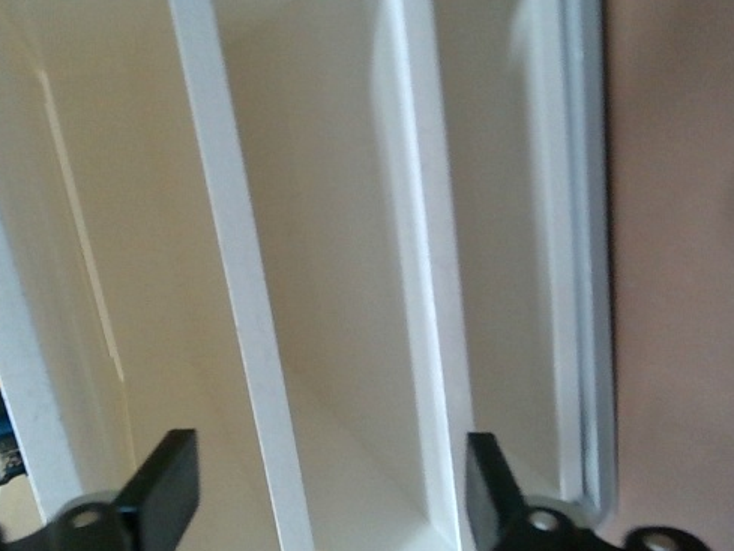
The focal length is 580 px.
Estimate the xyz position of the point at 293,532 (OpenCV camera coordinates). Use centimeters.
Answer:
(-2.6, 8.9, 20.5)

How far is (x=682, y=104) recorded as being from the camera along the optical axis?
20.1 cm

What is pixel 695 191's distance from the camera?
0.20 m

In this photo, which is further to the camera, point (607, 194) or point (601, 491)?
point (601, 491)

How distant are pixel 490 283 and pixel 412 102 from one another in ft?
0.41

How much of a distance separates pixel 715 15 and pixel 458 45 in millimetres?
93

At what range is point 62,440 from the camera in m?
0.16

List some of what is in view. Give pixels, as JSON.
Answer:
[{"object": "drawer fronts", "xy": [332, 233]}]

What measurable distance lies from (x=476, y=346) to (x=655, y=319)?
4.00 inches

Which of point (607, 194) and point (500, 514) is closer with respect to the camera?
point (500, 514)

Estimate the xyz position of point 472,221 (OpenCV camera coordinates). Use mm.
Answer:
(50, -26, 278)

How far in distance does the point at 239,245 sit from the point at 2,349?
0.07 m

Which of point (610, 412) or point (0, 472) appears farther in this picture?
point (610, 412)

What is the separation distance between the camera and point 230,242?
172 mm

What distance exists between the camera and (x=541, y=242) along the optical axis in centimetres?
25.3

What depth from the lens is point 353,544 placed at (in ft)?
0.90

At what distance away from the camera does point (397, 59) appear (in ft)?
0.63

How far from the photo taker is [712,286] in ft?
0.68
